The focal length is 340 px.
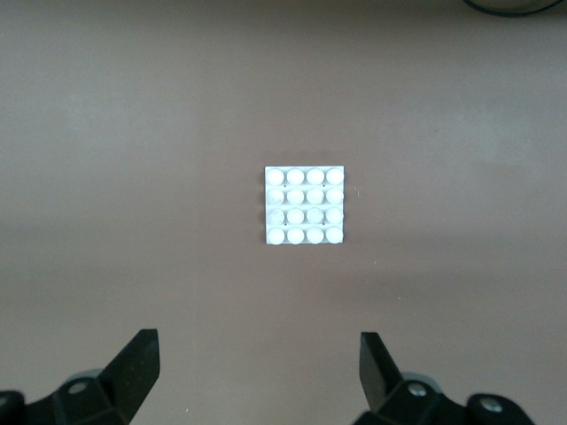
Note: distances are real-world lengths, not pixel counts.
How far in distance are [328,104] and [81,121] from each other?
388mm

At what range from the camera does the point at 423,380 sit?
59.9 centimetres

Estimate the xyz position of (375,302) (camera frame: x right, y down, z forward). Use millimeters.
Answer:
(155, 154, 593)

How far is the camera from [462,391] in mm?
622

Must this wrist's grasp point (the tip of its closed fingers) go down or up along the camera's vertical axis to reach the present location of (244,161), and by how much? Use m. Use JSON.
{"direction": "up", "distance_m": 0.144}

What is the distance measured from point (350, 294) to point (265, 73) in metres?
0.389

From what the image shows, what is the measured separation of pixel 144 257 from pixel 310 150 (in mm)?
324

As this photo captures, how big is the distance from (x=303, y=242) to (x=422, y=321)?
0.844ft

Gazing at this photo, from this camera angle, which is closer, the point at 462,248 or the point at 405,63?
the point at 405,63

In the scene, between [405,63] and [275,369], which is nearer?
[405,63]

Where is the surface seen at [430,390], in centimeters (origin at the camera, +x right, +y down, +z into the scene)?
(4.4, 5.4, 10.3)

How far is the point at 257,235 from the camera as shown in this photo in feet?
1.868

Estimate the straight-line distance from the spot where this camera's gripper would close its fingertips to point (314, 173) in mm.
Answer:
405

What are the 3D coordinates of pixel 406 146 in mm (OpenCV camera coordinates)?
(196, -110, 557)

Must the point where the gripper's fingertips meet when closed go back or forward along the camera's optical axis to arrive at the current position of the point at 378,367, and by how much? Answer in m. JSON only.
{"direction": "back", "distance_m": 0.045}

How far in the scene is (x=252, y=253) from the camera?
0.573 metres

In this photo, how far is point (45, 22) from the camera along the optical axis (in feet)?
1.672

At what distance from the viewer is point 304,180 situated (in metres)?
0.553

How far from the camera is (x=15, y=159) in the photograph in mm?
536

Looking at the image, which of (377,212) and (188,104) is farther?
(377,212)

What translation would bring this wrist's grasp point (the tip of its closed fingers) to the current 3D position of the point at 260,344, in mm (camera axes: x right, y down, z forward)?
(-33, 169, 432)

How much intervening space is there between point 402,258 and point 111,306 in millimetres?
501

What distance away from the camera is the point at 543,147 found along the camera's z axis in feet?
1.854

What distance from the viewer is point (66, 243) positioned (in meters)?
0.558

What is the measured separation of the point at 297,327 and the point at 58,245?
0.420 meters
